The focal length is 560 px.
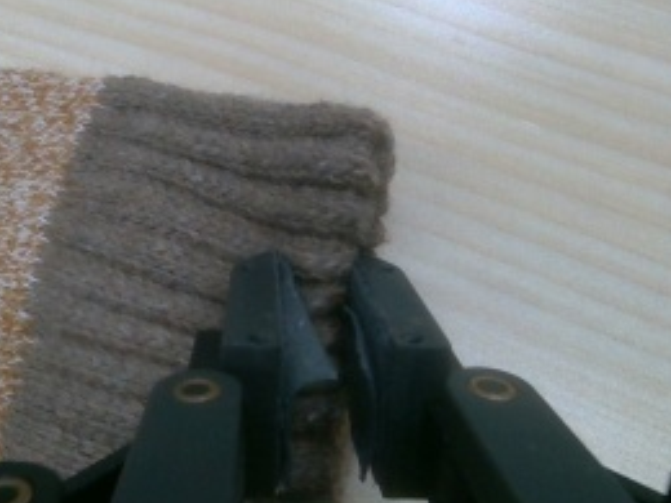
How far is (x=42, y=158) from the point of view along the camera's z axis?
12.5 cm

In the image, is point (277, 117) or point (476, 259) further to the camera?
point (476, 259)

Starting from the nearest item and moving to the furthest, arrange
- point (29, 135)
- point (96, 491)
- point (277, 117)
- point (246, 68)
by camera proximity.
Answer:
point (96, 491) < point (277, 117) < point (29, 135) < point (246, 68)

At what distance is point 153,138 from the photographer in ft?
0.38

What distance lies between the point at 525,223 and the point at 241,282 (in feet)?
0.28

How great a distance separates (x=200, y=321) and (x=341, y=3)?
110mm

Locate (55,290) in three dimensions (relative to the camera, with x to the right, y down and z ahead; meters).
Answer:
(-0.056, 0.008, 0.107)

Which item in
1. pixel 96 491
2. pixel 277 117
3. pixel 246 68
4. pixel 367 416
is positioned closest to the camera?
pixel 96 491

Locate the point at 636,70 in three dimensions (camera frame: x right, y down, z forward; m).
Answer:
(0.078, -0.048, 0.160)

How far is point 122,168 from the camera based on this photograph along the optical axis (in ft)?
0.38

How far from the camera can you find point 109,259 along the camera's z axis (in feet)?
0.35

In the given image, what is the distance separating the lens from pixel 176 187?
0.360 feet

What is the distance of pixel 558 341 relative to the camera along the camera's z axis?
13.6 cm

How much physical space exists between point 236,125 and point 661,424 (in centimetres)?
11.2

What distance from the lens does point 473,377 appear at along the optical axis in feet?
0.24

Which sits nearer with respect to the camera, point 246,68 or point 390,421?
point 390,421

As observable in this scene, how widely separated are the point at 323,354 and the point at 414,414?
16mm

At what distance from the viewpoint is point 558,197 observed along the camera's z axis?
0.15 m

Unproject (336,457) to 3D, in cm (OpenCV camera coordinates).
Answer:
(0.0, 3.4, 9.2)

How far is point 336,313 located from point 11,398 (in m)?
0.06

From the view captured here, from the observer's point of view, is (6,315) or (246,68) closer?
(6,315)

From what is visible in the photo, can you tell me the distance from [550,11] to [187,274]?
0.13 meters

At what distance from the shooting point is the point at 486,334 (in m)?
0.14
